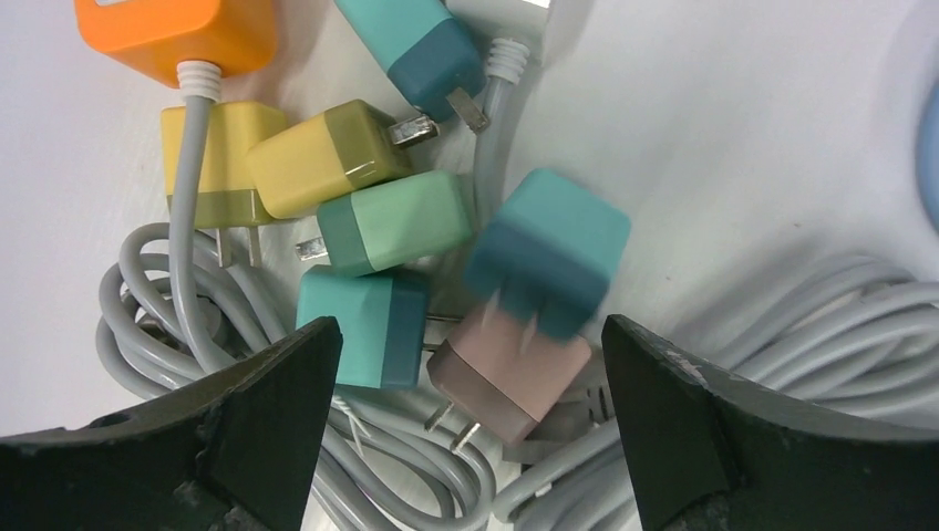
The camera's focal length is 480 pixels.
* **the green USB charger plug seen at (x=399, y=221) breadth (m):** 0.026
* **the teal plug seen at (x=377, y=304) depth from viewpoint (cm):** 16.9
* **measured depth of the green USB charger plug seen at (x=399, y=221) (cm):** 15.3
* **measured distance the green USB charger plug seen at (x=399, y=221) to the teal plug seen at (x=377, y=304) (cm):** 3.4
